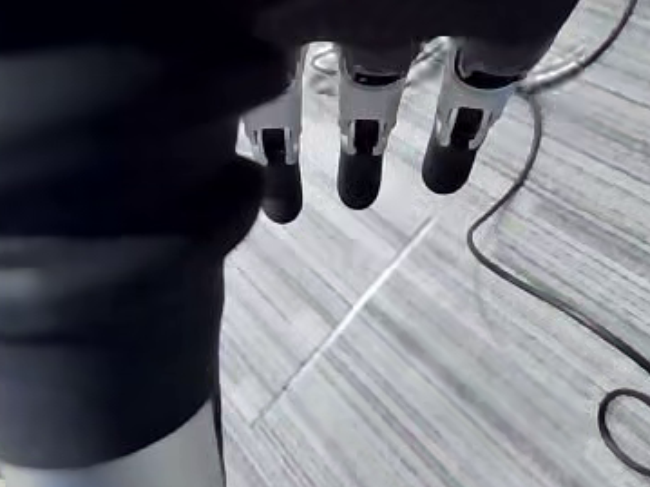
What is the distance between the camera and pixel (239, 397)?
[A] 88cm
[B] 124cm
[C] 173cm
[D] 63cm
[D] 63cm
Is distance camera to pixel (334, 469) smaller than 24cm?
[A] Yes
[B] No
[B] No
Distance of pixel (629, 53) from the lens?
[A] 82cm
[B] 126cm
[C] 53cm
[C] 53cm
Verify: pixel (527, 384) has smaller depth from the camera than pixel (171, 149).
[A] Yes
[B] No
[B] No
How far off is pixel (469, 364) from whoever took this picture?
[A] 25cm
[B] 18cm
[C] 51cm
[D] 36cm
[C] 51cm
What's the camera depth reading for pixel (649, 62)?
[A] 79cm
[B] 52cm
[B] 52cm
